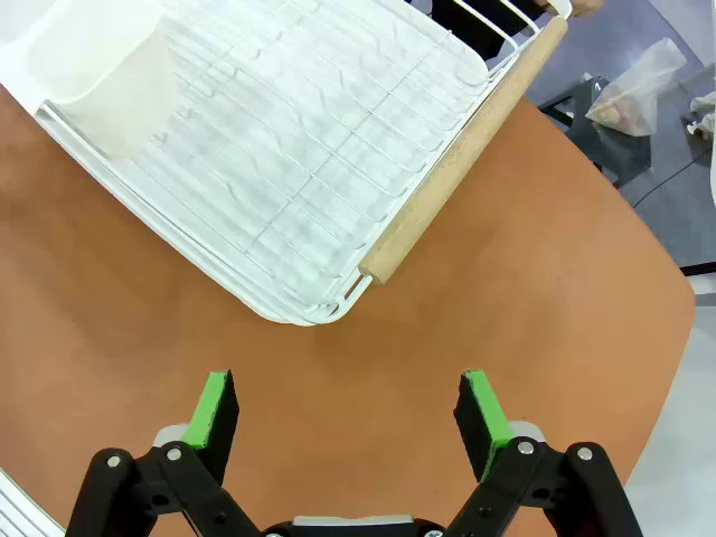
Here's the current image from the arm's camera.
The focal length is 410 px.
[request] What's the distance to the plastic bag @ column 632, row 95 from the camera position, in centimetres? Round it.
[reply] roughly 87 cm
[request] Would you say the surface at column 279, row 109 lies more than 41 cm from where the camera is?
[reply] no
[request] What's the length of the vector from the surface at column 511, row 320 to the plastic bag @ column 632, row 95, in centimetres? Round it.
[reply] roughly 101 cm
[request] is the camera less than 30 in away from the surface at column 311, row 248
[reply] yes
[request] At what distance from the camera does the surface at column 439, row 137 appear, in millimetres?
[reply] roughly 324 mm
